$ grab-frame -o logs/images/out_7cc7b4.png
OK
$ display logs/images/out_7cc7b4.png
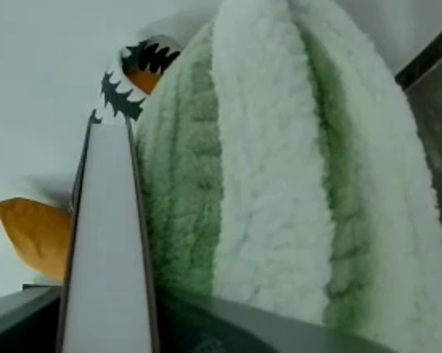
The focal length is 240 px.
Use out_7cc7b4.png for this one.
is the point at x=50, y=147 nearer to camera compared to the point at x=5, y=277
yes

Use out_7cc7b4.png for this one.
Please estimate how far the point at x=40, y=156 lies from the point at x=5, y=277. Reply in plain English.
Close to 273.0 cm.

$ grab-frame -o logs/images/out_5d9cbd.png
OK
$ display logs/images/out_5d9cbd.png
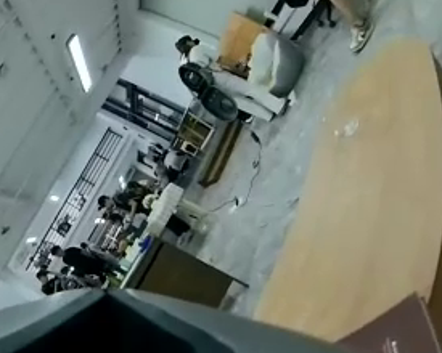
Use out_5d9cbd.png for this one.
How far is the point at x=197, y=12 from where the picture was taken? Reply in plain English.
The camera is 326.4 cm from the point at x=197, y=12.

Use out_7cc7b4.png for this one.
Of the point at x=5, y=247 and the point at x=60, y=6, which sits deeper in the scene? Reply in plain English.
Looks like the point at x=5, y=247.

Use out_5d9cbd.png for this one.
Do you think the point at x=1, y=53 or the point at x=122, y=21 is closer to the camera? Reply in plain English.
The point at x=1, y=53 is the nearer one.

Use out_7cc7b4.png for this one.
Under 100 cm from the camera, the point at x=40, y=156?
yes

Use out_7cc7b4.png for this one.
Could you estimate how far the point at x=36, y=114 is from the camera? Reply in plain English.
Maybe 31.0 cm.

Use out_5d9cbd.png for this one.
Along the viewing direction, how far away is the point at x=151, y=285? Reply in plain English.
129.4 cm.

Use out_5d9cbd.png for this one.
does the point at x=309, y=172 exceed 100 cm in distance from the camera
no

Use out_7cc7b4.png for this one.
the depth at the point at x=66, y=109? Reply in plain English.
32.7 cm from the camera.

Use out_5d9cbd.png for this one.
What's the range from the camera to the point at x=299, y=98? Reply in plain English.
232.0 cm.

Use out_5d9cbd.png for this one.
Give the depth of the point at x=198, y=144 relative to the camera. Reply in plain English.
534.1 cm or so.

